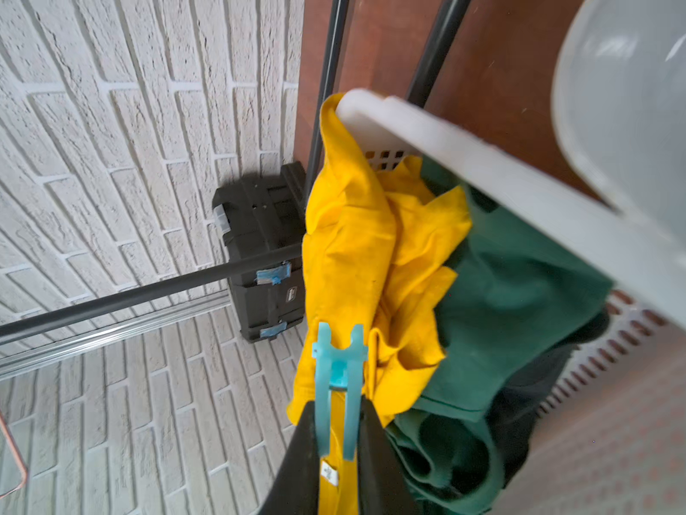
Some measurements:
Along the camera's viewing axis, pixel [1, 105] is 37.3 centimetres out.
Pixel [133, 118] is more remote from the camera than pixel [681, 79] by 32.3 centimetres.
The estimated depth of pixel [82, 446] from the camera is 67.4 centimetres.
Between pixel [681, 79] and pixel [1, 105], the distance is 66.6 centimetres.
In this image, the depth of pixel [483, 259] is roughly 17.6 centimetres.
Of pixel [198, 329] and pixel [446, 137], the more distant from the viewpoint is pixel [198, 329].
